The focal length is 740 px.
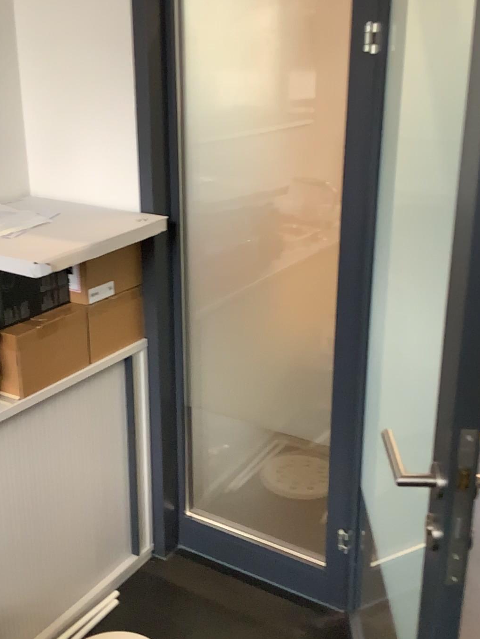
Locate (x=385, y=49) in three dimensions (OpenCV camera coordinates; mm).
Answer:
(335, -621, 1691)

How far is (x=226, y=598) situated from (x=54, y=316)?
3.42ft

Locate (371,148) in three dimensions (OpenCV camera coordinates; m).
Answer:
(0.32, -0.41, 1.77)

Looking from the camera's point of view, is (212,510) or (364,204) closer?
(364,204)

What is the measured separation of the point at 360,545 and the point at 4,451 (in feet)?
3.29

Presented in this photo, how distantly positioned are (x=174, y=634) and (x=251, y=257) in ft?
3.62

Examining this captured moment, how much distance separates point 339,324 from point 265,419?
1.47ft

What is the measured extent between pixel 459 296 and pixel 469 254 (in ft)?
0.20

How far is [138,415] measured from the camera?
230 cm

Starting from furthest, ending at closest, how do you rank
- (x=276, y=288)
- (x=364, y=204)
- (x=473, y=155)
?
(x=276, y=288) → (x=364, y=204) → (x=473, y=155)

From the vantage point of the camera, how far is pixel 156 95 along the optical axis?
6.59 ft

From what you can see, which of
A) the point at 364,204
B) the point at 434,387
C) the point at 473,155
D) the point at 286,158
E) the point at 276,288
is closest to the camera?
the point at 473,155

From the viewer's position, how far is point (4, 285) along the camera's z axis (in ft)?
6.03

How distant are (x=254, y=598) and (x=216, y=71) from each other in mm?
1570

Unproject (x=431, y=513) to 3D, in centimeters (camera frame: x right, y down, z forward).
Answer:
(28, 28, 109)

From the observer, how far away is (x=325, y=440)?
7.22ft

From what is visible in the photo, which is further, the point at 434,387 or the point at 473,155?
the point at 434,387

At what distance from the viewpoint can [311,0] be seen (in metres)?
1.81

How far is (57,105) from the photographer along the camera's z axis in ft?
7.19

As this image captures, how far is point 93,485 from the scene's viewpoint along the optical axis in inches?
87.0

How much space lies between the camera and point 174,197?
2.15 m

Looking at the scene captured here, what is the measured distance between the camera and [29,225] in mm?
1987

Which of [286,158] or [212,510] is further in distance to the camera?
[212,510]
